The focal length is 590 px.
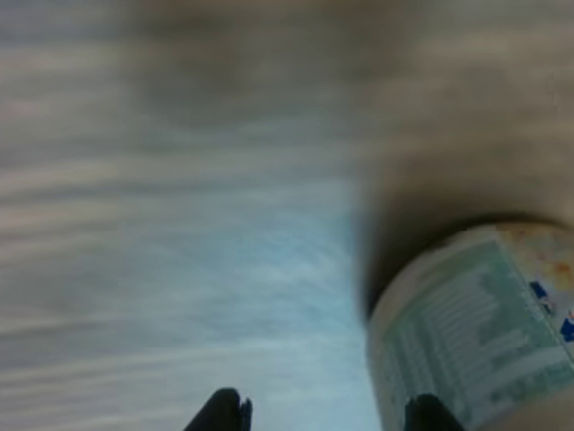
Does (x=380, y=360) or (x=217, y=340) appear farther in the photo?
(x=217, y=340)

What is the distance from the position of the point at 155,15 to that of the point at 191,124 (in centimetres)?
2.3

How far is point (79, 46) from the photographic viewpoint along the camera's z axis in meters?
0.119

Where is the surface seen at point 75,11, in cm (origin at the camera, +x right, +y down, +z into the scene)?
(-4.0, -3.9, 11.6)

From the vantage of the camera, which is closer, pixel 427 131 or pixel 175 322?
pixel 427 131

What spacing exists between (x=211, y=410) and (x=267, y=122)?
0.064 m

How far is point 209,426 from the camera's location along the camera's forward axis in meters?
0.080

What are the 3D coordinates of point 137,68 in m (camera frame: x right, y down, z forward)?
(-0.030, -0.030, 0.121)

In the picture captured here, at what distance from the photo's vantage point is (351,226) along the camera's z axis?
0.141 metres

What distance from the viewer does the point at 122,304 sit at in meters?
0.151

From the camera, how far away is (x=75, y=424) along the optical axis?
173 millimetres

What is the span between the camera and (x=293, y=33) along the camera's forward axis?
118mm

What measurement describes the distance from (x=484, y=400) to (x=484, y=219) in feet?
0.169

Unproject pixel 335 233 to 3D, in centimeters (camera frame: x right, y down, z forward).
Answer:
(1.2, 0.4, 14.2)

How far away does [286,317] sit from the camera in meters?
0.155

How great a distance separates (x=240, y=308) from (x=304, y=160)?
0.044 metres

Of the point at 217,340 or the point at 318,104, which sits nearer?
the point at 318,104

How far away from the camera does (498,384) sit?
103mm

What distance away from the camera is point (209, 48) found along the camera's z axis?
120 millimetres

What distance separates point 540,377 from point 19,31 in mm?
117

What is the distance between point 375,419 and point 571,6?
0.125 meters
